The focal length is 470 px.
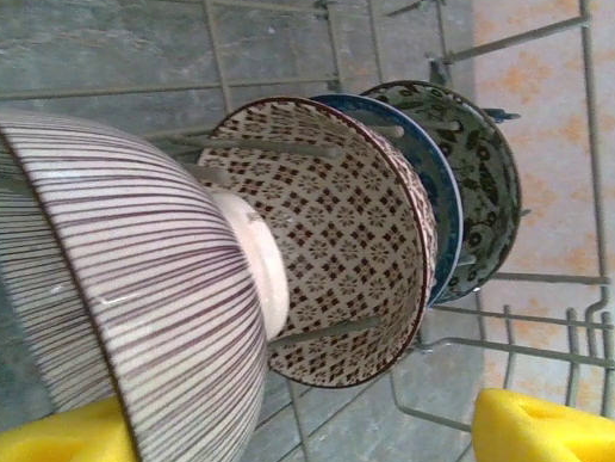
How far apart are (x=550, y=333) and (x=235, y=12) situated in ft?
1.502

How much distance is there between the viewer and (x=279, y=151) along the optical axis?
0.182m

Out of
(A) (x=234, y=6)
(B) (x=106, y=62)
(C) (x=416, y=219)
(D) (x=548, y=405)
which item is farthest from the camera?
(A) (x=234, y=6)

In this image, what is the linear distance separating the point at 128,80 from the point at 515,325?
1.592ft

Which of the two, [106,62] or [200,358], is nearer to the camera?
[200,358]

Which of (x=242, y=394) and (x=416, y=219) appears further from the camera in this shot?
(x=416, y=219)

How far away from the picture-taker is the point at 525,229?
0.528m

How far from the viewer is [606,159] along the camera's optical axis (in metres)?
0.469

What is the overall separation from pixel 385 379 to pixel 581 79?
0.380 metres

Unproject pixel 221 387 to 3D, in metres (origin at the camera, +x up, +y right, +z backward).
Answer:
(-0.030, -0.017, -0.091)

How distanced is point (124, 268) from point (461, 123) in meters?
0.180

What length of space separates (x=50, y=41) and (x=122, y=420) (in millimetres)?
192

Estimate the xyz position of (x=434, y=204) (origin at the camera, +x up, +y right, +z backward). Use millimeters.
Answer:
(11, 54, -196)

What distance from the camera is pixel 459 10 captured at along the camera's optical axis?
0.486 metres

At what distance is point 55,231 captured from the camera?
0.076m

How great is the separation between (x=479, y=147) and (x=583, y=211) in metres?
0.347

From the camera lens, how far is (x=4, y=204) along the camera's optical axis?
0.464ft

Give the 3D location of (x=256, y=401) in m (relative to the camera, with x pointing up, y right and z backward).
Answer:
(-0.040, -0.012, -0.108)

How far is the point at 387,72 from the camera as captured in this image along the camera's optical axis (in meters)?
0.389

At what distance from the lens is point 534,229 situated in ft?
1.706

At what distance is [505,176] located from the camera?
8.20 inches

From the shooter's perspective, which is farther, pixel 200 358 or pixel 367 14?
pixel 367 14

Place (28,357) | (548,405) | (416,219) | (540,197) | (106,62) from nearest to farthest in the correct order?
(548,405) < (416,219) < (28,357) < (106,62) < (540,197)
